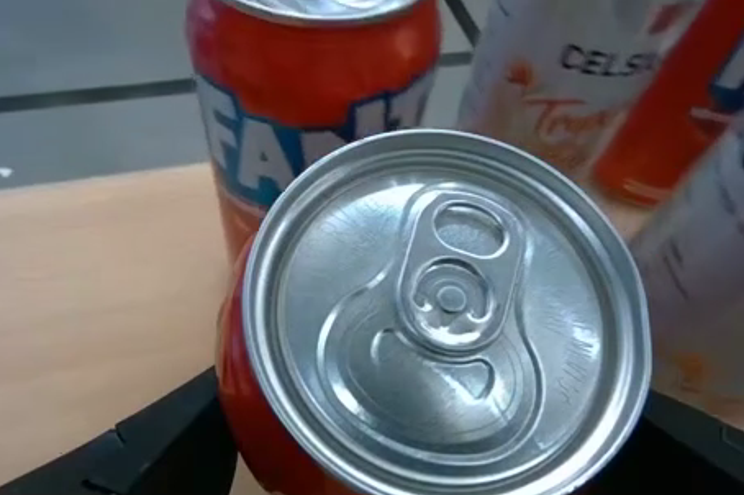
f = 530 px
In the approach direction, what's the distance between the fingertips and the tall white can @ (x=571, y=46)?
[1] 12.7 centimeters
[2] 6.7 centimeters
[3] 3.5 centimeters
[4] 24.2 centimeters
[2] 6.7 centimeters
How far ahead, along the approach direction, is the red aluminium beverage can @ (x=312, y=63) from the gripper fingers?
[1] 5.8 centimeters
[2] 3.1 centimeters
[2] 3.1 centimeters
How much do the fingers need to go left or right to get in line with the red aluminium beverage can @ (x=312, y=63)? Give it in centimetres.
Left by 2.0 centimeters.
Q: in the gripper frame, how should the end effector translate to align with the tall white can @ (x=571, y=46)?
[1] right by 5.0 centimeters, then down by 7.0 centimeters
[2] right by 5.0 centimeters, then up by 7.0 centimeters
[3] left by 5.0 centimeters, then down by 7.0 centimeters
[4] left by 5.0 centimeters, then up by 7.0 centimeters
[2] right by 5.0 centimeters, then up by 7.0 centimeters
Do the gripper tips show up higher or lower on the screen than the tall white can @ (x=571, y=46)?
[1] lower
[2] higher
[1] lower
